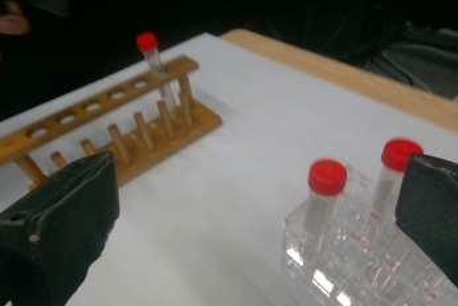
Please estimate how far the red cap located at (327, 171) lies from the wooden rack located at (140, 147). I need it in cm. 26 centimeters
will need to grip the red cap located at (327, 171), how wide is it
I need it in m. 0.02 meters
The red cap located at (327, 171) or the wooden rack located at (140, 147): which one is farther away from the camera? the wooden rack
